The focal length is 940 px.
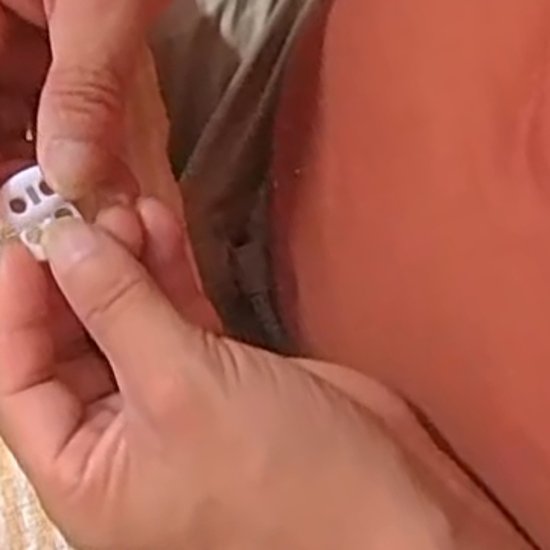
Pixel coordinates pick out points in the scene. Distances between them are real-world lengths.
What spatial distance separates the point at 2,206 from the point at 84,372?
0.06 m

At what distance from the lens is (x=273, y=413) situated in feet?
0.77

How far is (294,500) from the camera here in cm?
23.7

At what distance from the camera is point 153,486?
0.25 m

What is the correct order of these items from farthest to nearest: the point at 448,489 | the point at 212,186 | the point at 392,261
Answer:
the point at 212,186
the point at 392,261
the point at 448,489

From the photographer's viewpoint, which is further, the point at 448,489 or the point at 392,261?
the point at 392,261

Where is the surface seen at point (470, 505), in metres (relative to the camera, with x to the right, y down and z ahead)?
(0.053, 0.062, 0.267)

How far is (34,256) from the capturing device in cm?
26.8

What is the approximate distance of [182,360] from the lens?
24.0 cm

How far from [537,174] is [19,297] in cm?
14.8

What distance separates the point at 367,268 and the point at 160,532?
0.10 meters

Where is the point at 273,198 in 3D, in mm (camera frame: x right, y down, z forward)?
(-1, -28, 351)

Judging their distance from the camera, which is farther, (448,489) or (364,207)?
(364,207)

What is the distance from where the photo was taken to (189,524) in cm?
24.6

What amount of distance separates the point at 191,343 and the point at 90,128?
71mm

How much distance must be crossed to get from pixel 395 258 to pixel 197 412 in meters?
0.09

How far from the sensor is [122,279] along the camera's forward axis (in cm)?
25.4

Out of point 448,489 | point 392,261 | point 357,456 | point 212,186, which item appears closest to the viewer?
point 357,456

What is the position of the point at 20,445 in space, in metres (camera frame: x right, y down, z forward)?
(-0.070, 0.047, 0.259)

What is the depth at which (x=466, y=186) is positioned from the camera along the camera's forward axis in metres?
0.28

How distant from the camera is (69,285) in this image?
0.26m

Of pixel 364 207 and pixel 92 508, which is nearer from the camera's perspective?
pixel 92 508
